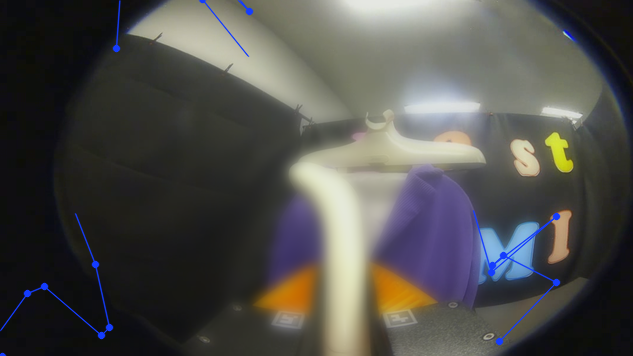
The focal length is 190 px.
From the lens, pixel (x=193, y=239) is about 24.4 in away.
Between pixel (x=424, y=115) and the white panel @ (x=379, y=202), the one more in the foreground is the white panel @ (x=379, y=202).
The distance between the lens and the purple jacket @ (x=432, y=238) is 8.3 in.
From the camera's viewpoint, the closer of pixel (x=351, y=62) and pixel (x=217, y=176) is pixel (x=217, y=176).
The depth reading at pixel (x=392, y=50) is 69.7 in.
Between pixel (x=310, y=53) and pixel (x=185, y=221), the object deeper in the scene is pixel (x=310, y=53).
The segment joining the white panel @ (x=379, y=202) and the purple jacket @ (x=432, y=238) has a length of 4.1 in.
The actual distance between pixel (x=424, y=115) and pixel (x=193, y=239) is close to 52.5 in.
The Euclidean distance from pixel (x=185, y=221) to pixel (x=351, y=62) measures 108.6 in.
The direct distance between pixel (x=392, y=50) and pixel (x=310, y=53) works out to 43.9 in.
